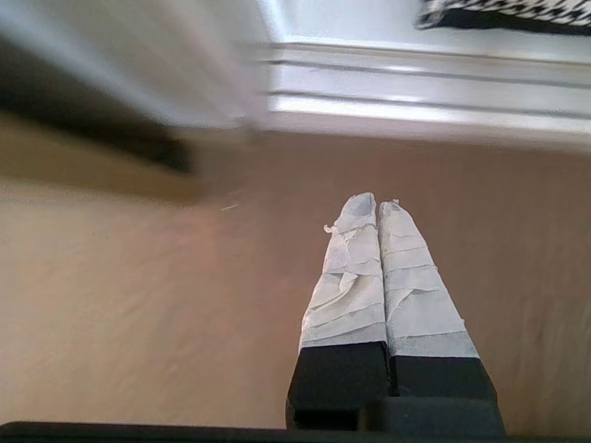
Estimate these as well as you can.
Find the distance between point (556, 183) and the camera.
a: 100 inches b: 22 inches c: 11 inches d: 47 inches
b
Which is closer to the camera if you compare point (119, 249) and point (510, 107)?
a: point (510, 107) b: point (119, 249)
a
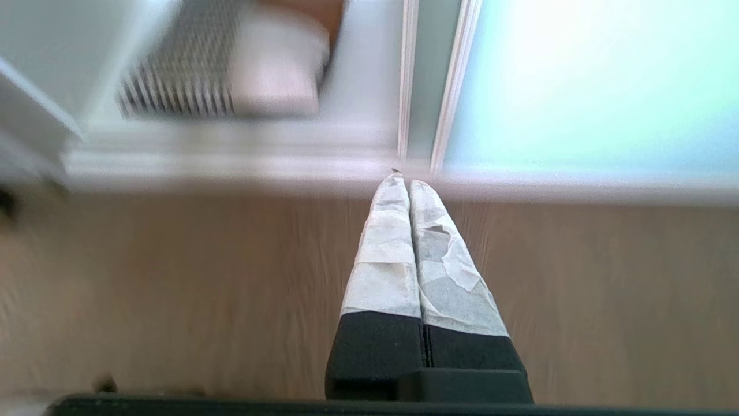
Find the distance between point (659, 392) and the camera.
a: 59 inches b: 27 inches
b
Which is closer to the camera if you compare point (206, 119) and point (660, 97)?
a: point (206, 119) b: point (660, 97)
b
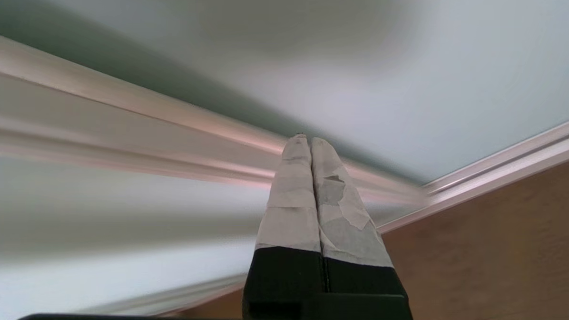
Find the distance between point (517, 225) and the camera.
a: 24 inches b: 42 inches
a
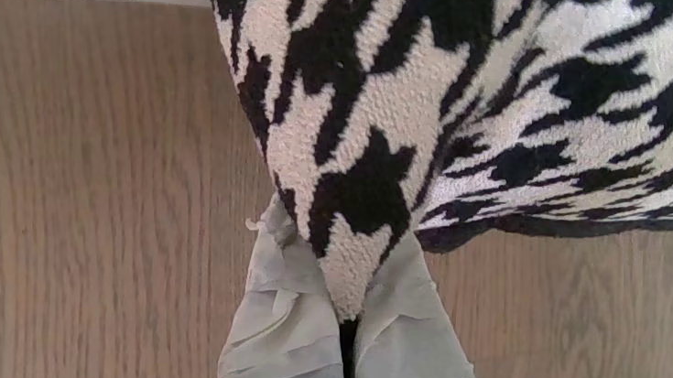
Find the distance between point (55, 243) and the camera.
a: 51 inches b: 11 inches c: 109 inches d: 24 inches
b
